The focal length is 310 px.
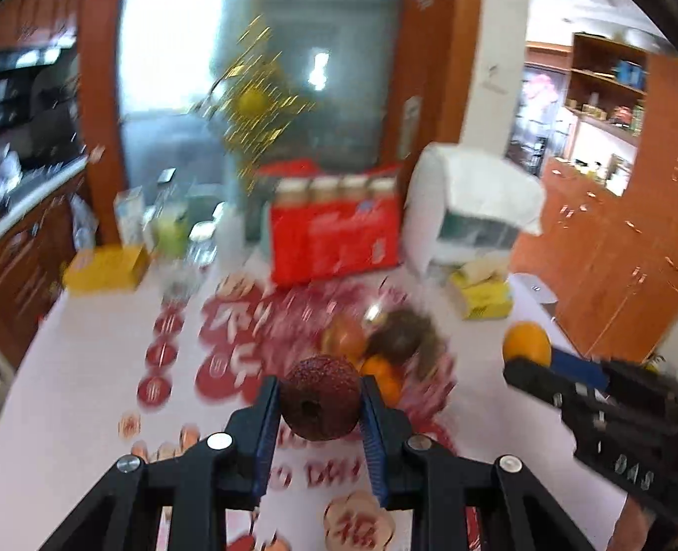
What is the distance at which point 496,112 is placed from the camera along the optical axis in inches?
24.79

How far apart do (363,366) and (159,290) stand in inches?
16.30

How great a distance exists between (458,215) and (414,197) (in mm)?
116

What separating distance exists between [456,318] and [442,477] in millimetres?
568

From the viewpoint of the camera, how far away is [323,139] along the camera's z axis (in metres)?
0.639

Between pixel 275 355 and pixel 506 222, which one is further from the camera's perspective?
pixel 506 222

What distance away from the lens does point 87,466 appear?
0.761 feet

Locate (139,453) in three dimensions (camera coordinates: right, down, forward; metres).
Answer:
(-0.248, 0.218, 0.275)

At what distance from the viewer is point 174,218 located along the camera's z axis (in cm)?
53.9

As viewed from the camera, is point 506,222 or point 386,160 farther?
point 386,160

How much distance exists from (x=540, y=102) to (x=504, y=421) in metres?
3.080

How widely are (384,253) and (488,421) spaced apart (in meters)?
0.392

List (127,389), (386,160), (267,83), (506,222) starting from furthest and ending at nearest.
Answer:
(386,160), (506,222), (267,83), (127,389)

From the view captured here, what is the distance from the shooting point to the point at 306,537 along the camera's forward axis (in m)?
0.240

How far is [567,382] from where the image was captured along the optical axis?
11.1cm

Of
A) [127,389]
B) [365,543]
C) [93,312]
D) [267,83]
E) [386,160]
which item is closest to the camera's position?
[365,543]

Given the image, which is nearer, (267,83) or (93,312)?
(93,312)

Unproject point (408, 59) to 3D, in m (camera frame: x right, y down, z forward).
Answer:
(0.162, -0.481, 0.544)

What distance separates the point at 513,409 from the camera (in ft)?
1.369

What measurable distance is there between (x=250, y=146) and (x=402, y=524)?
71.6 centimetres

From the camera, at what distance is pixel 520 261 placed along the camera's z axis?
2.061m

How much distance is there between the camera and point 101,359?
37.2 centimetres

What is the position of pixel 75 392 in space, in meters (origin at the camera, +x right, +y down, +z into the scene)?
(-0.398, 0.166, 0.311)
